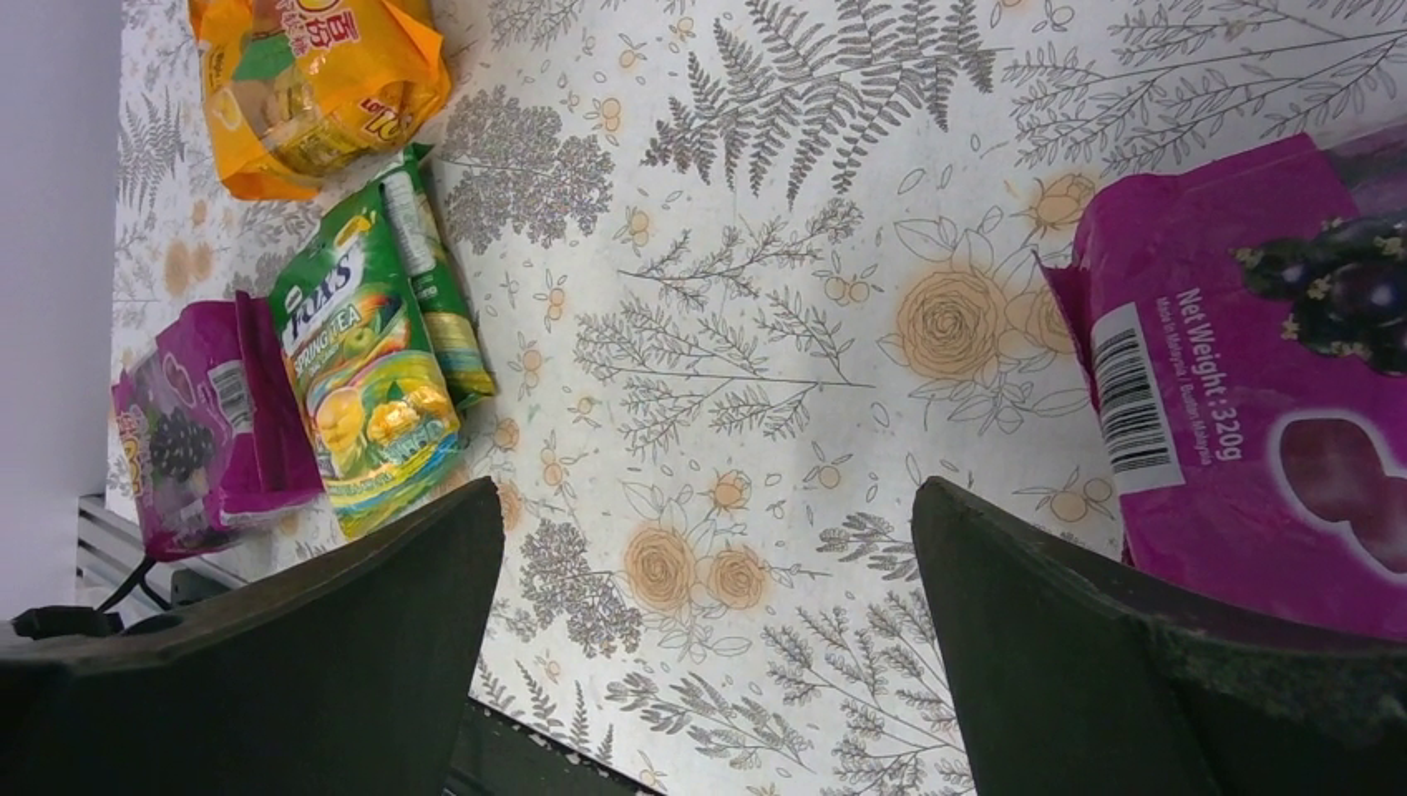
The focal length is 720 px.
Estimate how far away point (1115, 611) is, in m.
0.078
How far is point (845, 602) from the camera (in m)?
0.293
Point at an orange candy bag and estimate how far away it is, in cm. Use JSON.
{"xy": [324, 75], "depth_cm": 37.0}
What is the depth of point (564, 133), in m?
0.363
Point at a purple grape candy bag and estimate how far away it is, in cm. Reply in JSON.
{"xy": [221, 468], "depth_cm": 42.6}
